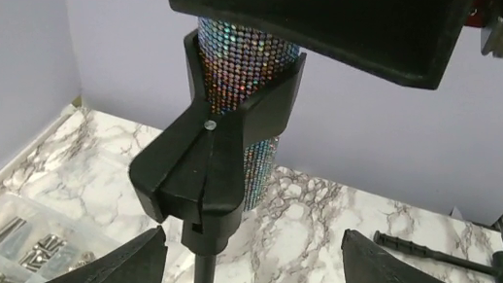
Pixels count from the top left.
1. Is the closest approach of the TCP's axis to the sequinned cylindrical microphone within 4 centimeters? True or false?
false
2. Measured only along the gripper's pointing direction, how far away from the fingertips is the sequinned cylindrical microphone (cm)? Leave out the unit.
4.0
